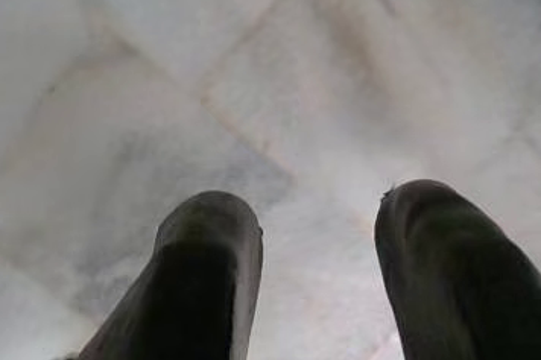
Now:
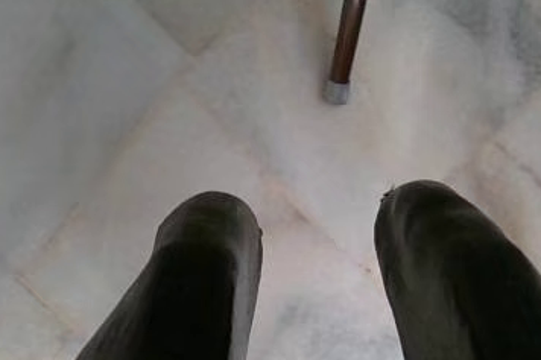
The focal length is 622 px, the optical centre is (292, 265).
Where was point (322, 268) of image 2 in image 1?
[154, 98]
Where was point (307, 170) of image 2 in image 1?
out of view
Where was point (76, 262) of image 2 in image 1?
out of view
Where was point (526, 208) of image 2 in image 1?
[366, 21]
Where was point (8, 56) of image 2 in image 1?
out of view
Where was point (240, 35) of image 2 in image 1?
out of view
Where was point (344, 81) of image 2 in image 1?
out of view
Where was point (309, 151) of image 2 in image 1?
out of view
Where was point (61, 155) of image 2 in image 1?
out of view
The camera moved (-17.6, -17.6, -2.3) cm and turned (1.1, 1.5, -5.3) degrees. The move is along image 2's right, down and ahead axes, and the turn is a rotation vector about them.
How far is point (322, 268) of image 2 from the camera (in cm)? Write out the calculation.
In image 1: (154, 98)
Lens distortion: small
Without the rotation = (154, 98) rotated by (-1.1, -1.5, 5.3) degrees = (153, 97)
Disparity in y = 97 − 268 = -171 px
Pixels from centre = 97 − 265 = -168 px
Depth = (focal length × move down − pixels from centre × move ahead) / disparity = (622 × (-17.6) − (-168) × (-2.3)) / (-171) = (-10947.2 − 386.4) / (-171) = -11333.6 / (-171) = 66.3 cm
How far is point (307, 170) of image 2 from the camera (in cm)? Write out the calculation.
In image 1: out of view, so can't triangulate
Estimated depth ≈ 66.0 cm
